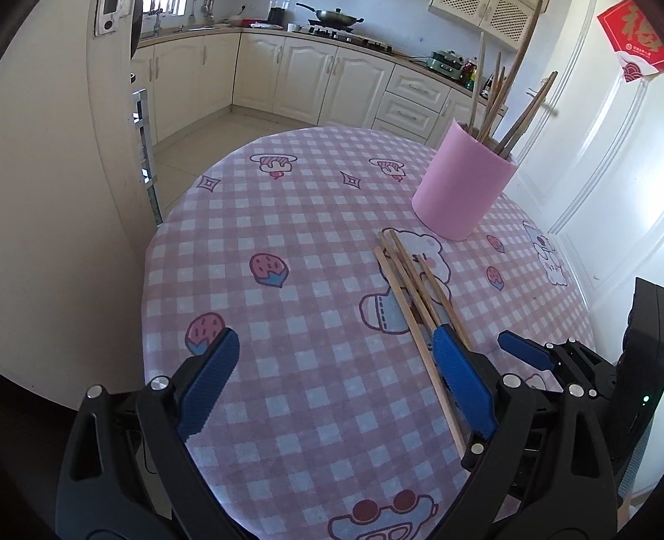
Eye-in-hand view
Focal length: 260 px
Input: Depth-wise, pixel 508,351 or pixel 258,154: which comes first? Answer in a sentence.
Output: Of pixel 258,154 and pixel 508,351, the one nearer the lens is pixel 508,351.
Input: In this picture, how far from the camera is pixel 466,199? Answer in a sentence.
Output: Pixel 466,199 appears at a camera distance of 22.1 centimeters.
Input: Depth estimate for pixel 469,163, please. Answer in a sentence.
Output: Pixel 469,163 sits 19.6 centimeters from the camera.
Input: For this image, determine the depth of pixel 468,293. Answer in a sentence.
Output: In this image, the depth of pixel 468,293 is roughly 22.0 centimeters.
